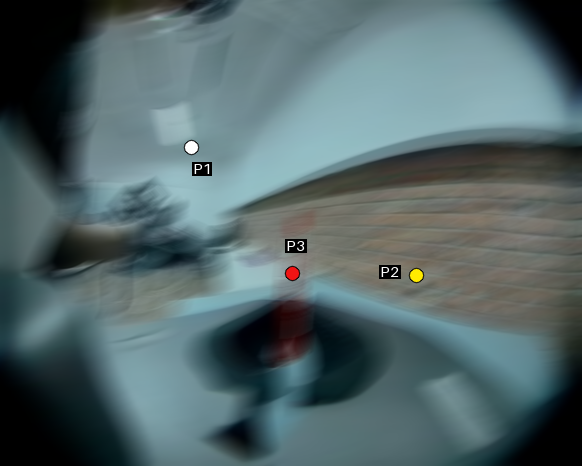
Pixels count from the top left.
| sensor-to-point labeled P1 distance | 288 centimeters |
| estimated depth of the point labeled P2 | 43 centimeters |
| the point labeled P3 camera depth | 12 centimeters |
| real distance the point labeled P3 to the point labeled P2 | 60 centimeters |
